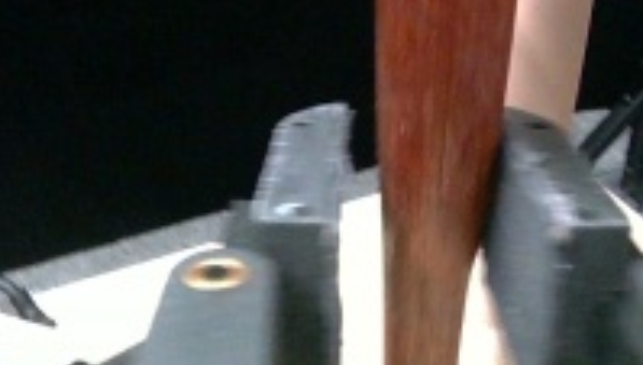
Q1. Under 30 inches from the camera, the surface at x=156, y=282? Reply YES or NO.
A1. YES

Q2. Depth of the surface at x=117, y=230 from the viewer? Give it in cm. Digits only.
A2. 133.0

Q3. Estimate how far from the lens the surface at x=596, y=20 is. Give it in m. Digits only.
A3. 1.382

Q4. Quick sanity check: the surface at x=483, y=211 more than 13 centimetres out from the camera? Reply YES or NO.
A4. NO

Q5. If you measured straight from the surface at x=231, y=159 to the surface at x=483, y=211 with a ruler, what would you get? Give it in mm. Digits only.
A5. 1231

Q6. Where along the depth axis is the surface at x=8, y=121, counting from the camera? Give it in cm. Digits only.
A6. 113.9

